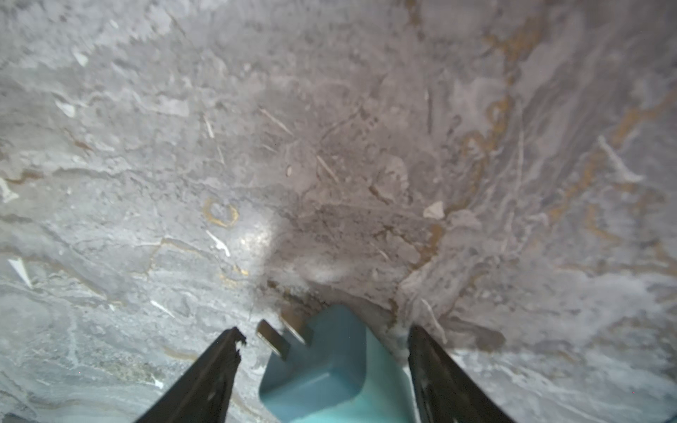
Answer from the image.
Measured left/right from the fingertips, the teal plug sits 0.2 centimetres to the right.
